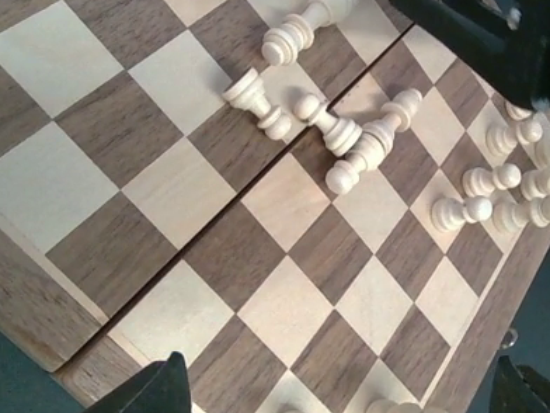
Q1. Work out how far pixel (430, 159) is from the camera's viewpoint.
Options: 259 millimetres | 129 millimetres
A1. 259 millimetres

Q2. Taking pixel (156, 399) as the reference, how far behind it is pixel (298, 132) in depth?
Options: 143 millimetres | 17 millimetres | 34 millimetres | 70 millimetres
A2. 143 millimetres

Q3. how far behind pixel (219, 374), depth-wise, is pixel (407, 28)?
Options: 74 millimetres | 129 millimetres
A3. 74 millimetres

